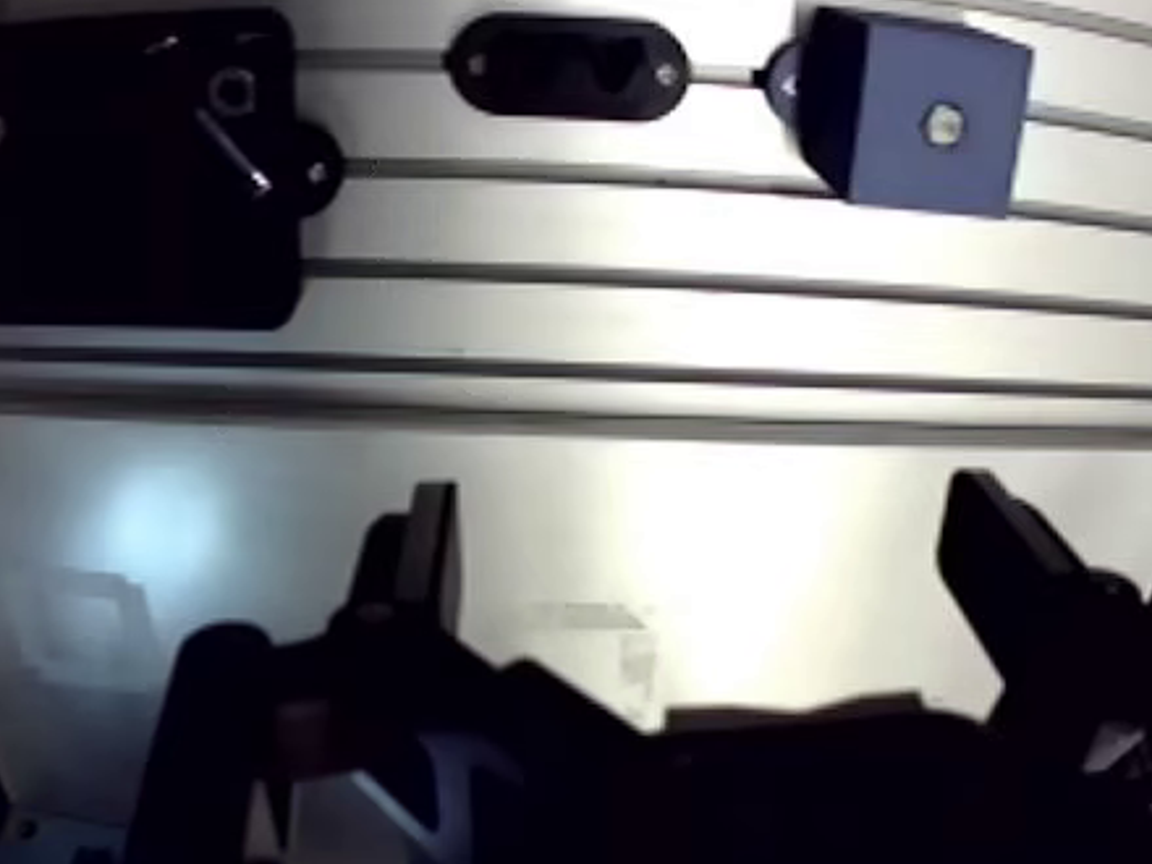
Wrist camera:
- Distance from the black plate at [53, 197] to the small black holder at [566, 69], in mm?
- 249 millimeters
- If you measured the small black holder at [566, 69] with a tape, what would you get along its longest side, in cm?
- 10.6 centimeters
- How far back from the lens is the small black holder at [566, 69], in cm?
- 41.5 centimeters
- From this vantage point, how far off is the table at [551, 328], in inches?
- 19.0 inches
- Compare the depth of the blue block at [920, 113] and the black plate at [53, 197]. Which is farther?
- the black plate
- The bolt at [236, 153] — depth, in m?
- 0.428 meters
